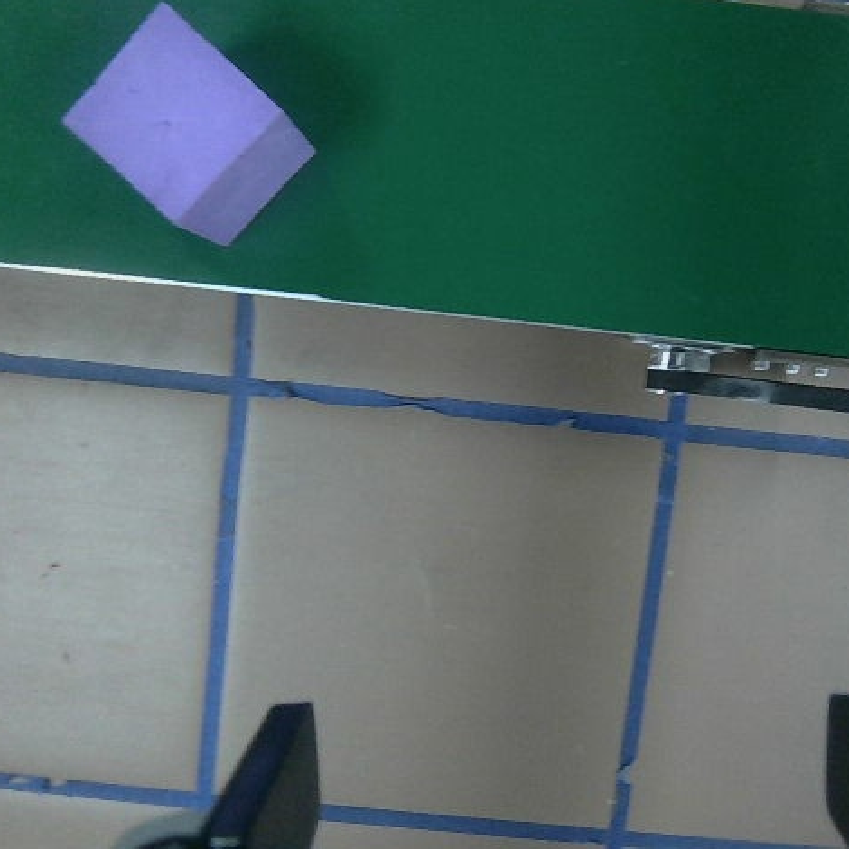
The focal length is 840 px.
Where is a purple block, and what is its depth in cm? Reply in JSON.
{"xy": [172, 116], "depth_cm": 33.9}
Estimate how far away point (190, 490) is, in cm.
46.0
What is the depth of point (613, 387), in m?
0.459
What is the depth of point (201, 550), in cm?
46.4
